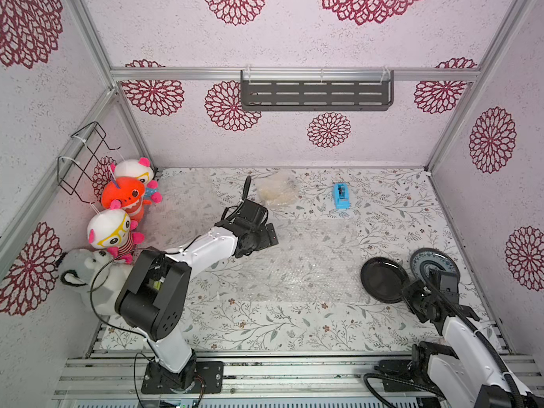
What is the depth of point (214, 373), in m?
0.75
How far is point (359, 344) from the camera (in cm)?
81.2
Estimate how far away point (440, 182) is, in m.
1.24
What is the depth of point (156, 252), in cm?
49.1
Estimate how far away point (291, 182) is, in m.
1.15
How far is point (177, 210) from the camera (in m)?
1.10
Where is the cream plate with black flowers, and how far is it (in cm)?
(276, 188), 111.7 cm
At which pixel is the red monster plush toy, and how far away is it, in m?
(133, 203), 0.929 m
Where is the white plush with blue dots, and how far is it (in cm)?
(141, 168), 95.8 cm
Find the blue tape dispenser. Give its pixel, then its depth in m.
(341, 189), 1.109 m
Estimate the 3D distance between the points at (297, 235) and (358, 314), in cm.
31.9
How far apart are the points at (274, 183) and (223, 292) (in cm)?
44.1
